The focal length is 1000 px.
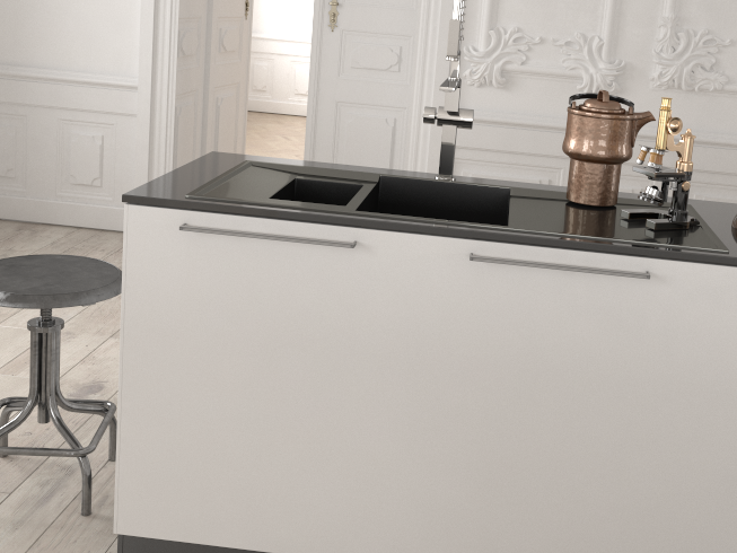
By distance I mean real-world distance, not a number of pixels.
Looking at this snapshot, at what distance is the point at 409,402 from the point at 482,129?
2.92m

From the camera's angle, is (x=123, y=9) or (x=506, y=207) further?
(x=123, y=9)

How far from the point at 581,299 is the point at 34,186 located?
3.96 metres

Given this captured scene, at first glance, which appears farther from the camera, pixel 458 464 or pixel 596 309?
pixel 458 464

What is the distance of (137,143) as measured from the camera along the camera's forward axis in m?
5.16

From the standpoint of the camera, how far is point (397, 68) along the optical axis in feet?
17.9

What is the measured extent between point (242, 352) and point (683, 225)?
1.03 m

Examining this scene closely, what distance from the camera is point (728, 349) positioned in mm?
2059

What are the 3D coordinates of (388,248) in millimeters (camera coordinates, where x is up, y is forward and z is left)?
(59, 2110, -43)

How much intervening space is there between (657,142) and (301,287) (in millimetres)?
862

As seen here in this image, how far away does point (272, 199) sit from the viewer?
227cm

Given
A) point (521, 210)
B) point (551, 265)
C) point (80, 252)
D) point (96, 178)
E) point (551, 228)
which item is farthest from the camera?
point (96, 178)

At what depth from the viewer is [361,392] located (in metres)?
2.21

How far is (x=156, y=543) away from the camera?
2.38 meters

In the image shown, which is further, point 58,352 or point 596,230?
point 58,352

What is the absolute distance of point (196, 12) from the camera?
5.38 meters

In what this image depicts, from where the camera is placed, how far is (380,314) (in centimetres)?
215

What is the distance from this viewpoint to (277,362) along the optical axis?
2.22 meters

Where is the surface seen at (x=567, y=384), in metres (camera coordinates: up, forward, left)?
(-0.23, 2.13, -0.42)

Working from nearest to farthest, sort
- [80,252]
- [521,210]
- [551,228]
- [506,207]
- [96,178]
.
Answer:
[551,228] → [521,210] → [506,207] → [80,252] → [96,178]

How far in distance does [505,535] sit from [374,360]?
1.59 feet

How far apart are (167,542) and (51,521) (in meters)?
0.41

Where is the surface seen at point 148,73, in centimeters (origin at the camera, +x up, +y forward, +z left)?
(102, 505, 111)
